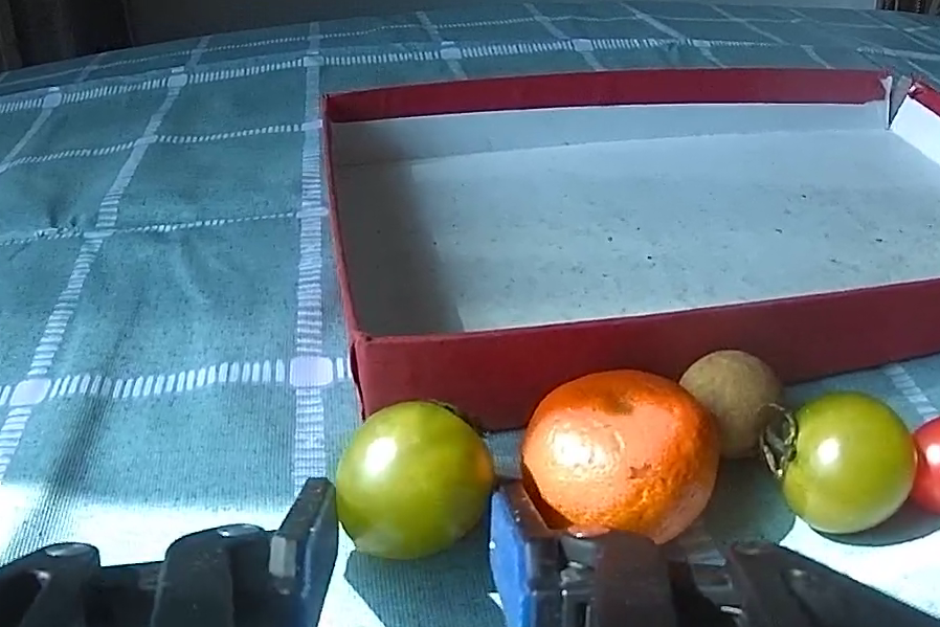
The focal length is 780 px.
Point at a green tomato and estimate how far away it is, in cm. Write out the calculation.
Position in the image: (416, 475)
Endpoints: (368, 417), (451, 542)
Apparent span = √((451 - 368)² + (542 - 417)²) = 150 px
Physical span ≈ 2.9 cm
Distance from the camera = focal length · physical span / apparent span = 780 · 2.9 / 150 = 15.1 cm
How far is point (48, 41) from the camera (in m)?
1.025
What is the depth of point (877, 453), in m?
0.150
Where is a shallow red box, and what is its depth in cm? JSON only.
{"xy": [527, 234], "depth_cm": 28.3}
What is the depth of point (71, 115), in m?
0.447
